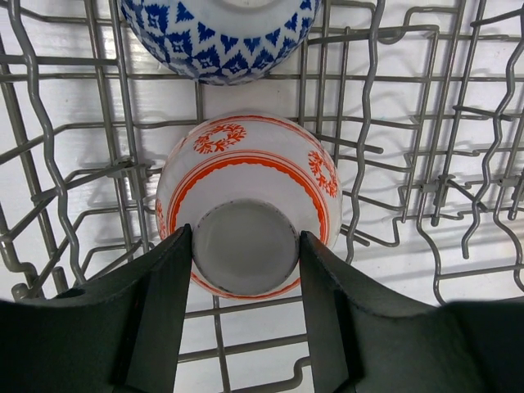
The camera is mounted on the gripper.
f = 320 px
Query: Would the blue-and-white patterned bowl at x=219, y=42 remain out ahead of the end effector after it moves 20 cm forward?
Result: No.
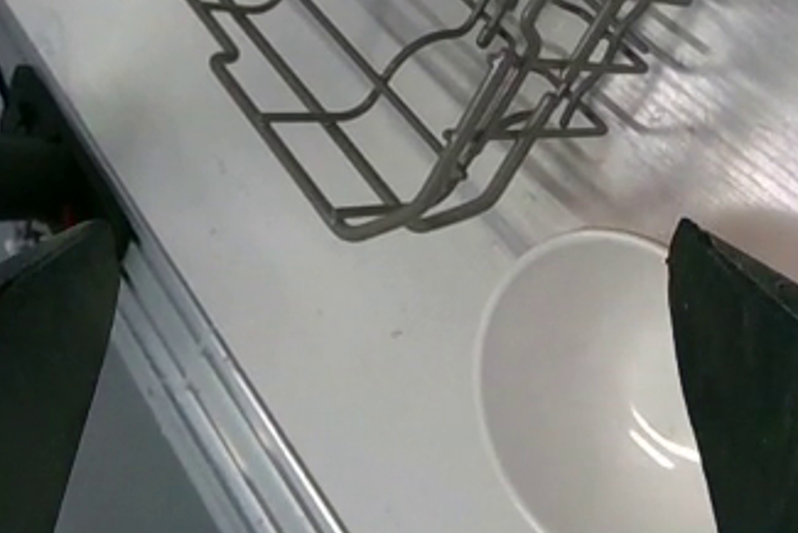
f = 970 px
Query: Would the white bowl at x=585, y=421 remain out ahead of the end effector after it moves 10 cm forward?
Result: No.
